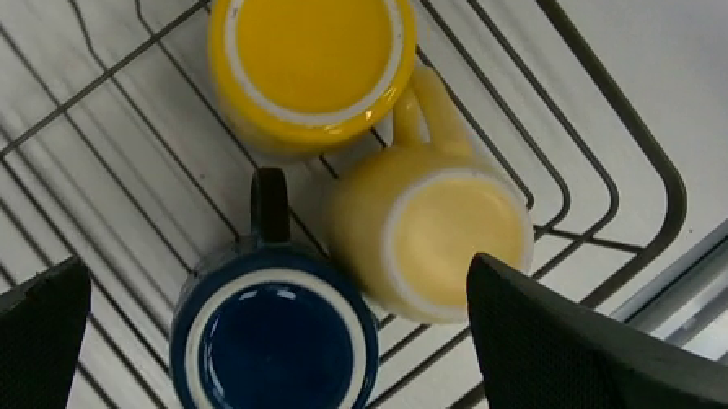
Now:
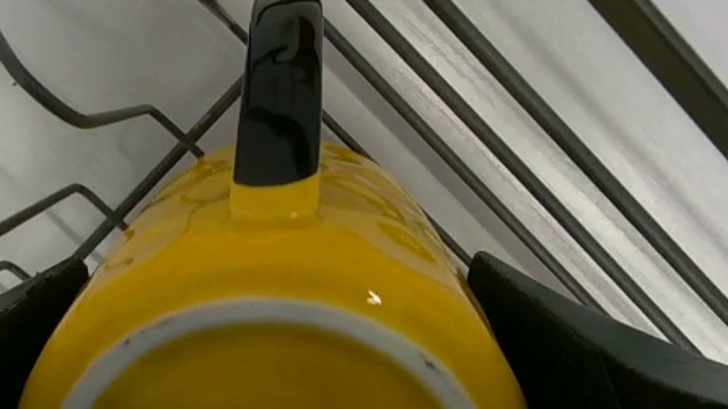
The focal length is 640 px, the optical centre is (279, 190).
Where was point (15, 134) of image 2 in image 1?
out of view
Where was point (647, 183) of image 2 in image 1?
[481, 46]
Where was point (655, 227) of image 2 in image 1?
[485, 71]
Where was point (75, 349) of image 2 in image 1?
moved
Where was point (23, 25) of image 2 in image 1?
out of view
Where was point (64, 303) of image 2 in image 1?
on the gripper
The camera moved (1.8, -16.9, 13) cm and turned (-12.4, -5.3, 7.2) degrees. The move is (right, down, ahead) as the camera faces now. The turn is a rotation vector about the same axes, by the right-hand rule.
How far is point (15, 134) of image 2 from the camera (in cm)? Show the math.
Same point in image 1: out of view, so can't triangulate
Depth: about 19.2 cm
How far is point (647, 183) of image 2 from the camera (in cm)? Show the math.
Same point in image 1: (481, 46)
Lens distortion: small
Corrected for the turn = (481, 46) rotated by (12.4, 5.3, -7.2) degrees = (537, -150)
Disparity in y = -150 - 183 = -333 px
Pixels from centre = -150 - 190 = -340 px
Depth = (focal length * move down - pixels from centre * move ahead) / disparity = (640 * (-16.9) - (-340) * 13) / (-333) = (-10816 - (-4420)) / (-333) = -6396 / (-333) = 19.2 cm
